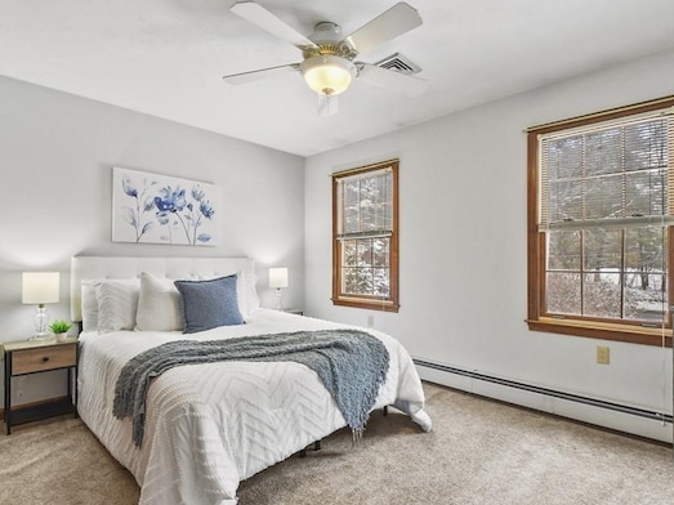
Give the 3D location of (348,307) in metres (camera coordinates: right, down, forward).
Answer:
(0.14, 0.63, 4.58)

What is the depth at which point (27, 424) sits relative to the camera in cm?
293

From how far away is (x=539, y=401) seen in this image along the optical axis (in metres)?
3.00

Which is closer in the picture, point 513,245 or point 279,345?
point 279,345

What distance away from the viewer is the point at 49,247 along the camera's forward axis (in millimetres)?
3306

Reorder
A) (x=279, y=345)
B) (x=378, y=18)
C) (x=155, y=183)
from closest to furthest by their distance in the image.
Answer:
(x=378, y=18) → (x=279, y=345) → (x=155, y=183)

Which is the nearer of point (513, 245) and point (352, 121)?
point (513, 245)

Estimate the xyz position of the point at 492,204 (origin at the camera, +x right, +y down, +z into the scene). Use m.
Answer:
(1.33, -0.41, 3.31)

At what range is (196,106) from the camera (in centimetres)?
359

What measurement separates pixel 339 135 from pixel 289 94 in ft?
3.63

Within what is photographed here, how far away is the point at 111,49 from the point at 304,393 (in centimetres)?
248

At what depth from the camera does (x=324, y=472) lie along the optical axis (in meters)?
2.22

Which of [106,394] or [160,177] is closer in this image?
[106,394]

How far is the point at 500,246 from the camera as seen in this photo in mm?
3258

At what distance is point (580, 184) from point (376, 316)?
231 centimetres

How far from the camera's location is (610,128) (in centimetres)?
272

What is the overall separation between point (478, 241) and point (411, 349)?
1.29 metres

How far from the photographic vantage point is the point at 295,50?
2.64m

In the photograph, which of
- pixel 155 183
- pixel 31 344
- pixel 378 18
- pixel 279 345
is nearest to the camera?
pixel 378 18

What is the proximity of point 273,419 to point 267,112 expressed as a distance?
2731 mm

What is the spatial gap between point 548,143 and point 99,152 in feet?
12.2

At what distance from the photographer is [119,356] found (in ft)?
8.10

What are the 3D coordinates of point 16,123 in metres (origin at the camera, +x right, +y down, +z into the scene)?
(-2.40, -0.97, 3.16)
